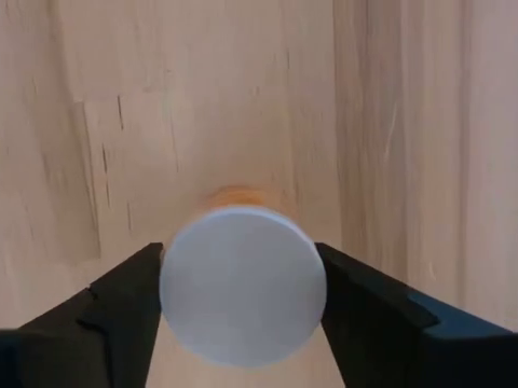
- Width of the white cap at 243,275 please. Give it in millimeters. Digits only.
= 43
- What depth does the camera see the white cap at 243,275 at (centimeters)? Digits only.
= 9.0
